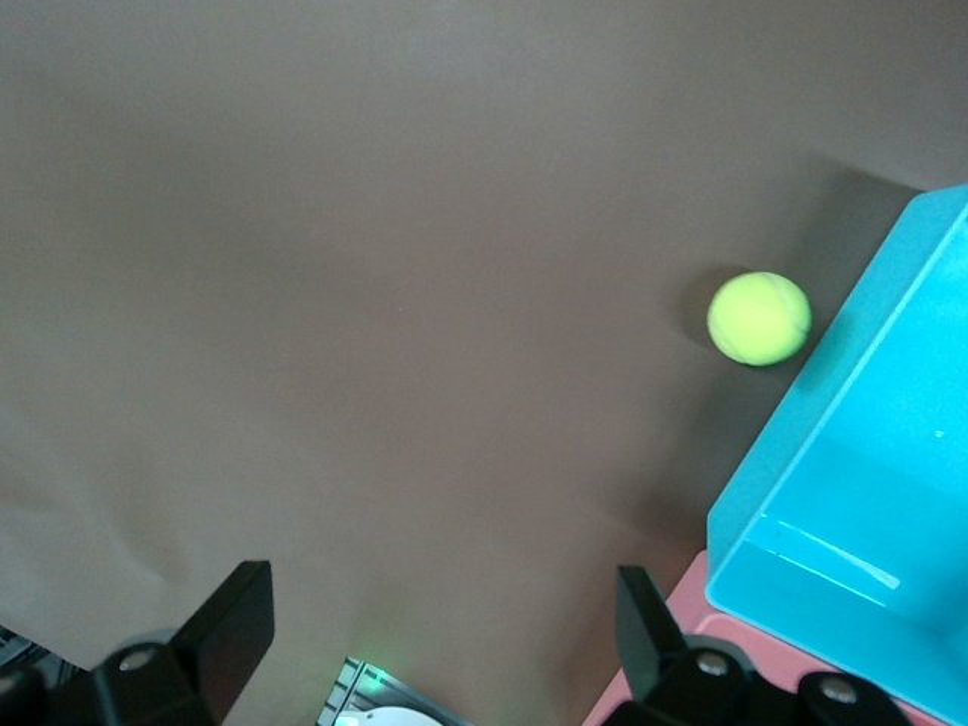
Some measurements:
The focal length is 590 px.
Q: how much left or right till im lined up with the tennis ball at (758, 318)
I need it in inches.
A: 8.0 inches right
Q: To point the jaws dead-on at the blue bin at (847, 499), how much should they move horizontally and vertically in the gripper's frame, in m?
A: 0.308 meters right, then 0.086 meters down
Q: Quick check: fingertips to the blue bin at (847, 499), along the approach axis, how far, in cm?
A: 30.0 centimeters
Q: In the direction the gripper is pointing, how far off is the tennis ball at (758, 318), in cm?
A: 25.5 centimeters
